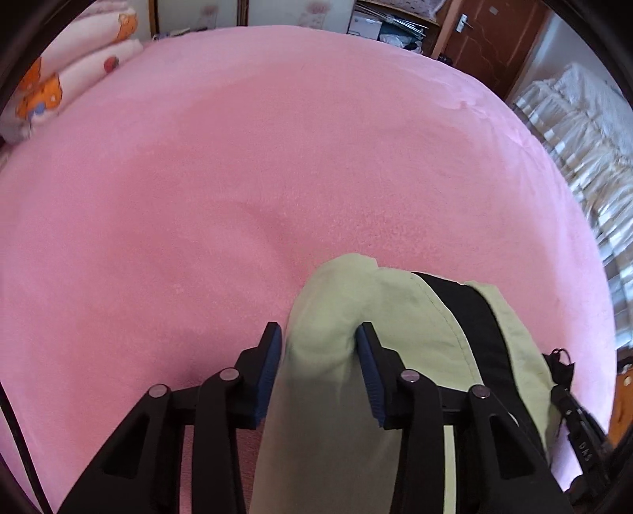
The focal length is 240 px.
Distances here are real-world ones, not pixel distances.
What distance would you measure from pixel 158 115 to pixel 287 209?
20.5 centimetres

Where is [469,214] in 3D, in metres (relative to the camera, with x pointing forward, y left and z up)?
(0.174, -0.130, 0.044)

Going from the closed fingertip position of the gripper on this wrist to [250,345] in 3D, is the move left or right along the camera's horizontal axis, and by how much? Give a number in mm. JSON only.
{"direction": "left", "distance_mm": 30}

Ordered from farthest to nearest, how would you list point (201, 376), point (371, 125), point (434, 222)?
point (371, 125) → point (434, 222) → point (201, 376)

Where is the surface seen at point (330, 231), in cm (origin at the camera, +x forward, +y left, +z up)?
(14.4, -0.9, 2.1)

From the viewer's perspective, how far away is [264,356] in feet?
0.274

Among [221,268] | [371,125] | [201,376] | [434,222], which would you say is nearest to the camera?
[201,376]

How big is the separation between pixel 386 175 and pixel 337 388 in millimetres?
154

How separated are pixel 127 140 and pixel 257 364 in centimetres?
24.7

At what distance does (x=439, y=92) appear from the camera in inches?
13.54

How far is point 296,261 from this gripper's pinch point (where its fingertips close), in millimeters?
39

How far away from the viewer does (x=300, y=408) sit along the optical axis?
0.101 m

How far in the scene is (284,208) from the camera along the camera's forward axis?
147mm

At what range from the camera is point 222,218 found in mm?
137

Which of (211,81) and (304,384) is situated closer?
(304,384)

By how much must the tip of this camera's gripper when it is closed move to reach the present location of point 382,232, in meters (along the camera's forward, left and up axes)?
(0.020, -0.042, 0.057)

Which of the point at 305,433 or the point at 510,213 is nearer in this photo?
the point at 305,433

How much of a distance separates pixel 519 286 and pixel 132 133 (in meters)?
0.390

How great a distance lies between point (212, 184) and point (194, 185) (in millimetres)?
13

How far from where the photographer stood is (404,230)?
6.04 inches

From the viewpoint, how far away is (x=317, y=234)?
0.466 ft

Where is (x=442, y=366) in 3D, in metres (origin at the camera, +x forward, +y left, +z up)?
(0.122, -0.075, -0.059)

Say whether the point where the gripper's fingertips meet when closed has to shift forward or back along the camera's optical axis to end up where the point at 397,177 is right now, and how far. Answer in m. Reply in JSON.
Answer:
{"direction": "forward", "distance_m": 0.047}

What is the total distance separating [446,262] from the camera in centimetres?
14.7

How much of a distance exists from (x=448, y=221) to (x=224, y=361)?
0.577 feet

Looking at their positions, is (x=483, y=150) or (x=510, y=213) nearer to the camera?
(x=510, y=213)

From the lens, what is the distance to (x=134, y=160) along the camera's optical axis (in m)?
0.151
